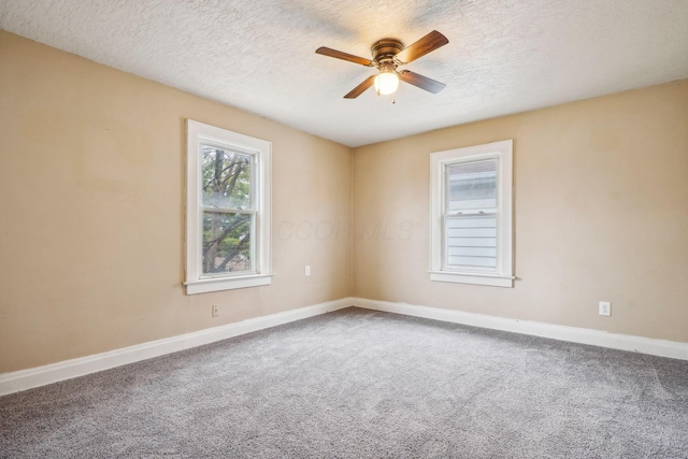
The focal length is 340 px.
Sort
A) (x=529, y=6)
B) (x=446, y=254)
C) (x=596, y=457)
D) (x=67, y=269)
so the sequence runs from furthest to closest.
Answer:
(x=446, y=254), (x=67, y=269), (x=529, y=6), (x=596, y=457)

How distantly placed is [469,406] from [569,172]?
2.68 metres

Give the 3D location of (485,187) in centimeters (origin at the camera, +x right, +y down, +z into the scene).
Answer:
(172, -51, 412)

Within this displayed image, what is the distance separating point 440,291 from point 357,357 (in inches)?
70.9

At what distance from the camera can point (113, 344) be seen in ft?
9.11

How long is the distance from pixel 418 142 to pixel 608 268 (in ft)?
8.42

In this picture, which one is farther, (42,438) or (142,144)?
(142,144)

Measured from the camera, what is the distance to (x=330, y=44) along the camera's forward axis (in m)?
2.47

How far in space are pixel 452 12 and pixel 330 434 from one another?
8.46ft

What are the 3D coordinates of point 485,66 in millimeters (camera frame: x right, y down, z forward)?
(1151, -1330, 2758)

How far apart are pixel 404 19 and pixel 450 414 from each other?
2470 mm

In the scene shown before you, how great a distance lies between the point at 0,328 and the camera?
227cm

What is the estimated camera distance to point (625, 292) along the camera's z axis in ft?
10.5

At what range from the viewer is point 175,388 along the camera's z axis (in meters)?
2.37

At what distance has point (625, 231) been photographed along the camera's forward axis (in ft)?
10.6

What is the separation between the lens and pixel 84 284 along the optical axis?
104 inches

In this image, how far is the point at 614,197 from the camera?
10.7 feet

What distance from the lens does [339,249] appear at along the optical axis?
5.04 m

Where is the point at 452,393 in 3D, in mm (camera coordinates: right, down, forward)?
(737, 1122, 2311)

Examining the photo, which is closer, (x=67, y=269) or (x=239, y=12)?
(x=239, y=12)

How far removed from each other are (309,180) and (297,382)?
2763 millimetres

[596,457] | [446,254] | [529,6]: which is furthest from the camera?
[446,254]

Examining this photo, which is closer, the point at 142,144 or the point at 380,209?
the point at 142,144
